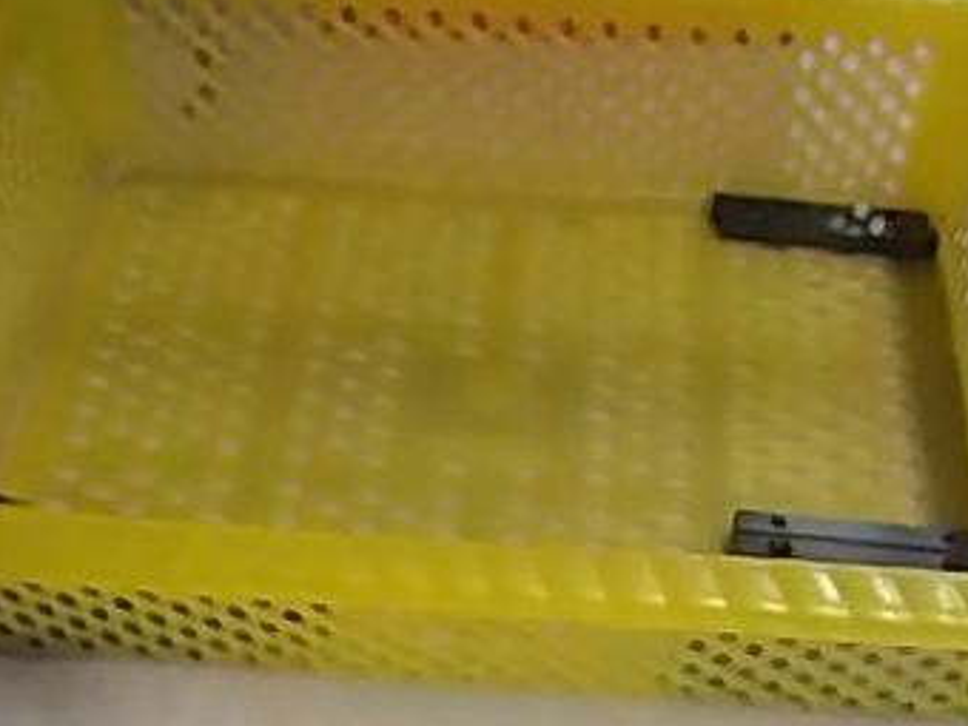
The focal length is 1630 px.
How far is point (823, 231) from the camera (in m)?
0.566
